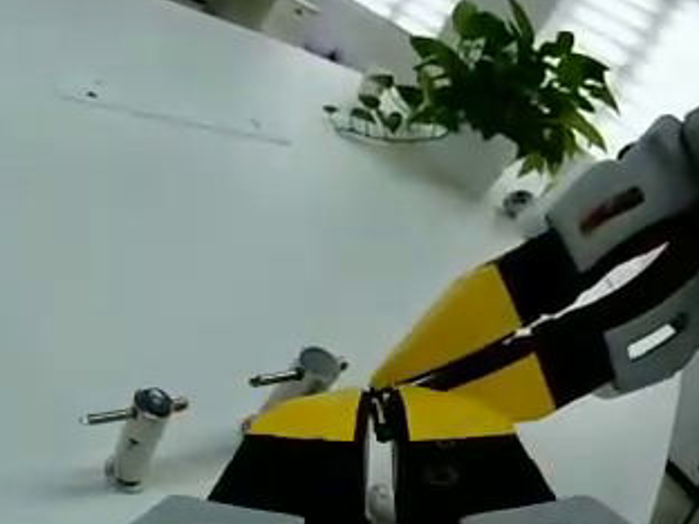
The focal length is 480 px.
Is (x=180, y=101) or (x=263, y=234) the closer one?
(x=263, y=234)

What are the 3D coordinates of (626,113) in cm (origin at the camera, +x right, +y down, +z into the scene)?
(146.6, -73.8, 210.0)

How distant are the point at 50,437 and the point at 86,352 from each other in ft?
0.178

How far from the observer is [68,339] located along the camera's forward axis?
20.5 cm

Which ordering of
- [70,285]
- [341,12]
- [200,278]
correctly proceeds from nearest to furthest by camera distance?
1. [70,285]
2. [200,278]
3. [341,12]

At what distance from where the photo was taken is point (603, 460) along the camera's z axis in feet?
1.171

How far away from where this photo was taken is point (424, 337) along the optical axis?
0.131m

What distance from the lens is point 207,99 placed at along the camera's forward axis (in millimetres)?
545

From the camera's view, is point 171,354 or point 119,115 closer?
point 171,354

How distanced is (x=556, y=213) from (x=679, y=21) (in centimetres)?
269.1

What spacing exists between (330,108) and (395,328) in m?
0.453

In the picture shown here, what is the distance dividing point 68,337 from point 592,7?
113.93 inches

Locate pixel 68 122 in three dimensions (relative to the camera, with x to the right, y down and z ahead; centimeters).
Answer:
(-24.1, -10.8, 33.8)

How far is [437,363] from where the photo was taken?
130mm

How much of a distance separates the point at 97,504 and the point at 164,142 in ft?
1.102

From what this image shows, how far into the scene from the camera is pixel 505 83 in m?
0.730

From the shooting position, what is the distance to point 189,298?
279 mm

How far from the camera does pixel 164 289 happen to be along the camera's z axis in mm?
272

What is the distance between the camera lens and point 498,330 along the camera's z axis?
0.128 m

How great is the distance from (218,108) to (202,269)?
306 millimetres

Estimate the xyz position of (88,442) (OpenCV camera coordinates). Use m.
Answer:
(-0.112, 0.083, 0.173)

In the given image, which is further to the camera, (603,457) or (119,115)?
(119,115)

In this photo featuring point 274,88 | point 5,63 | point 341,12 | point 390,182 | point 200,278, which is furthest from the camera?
point 341,12
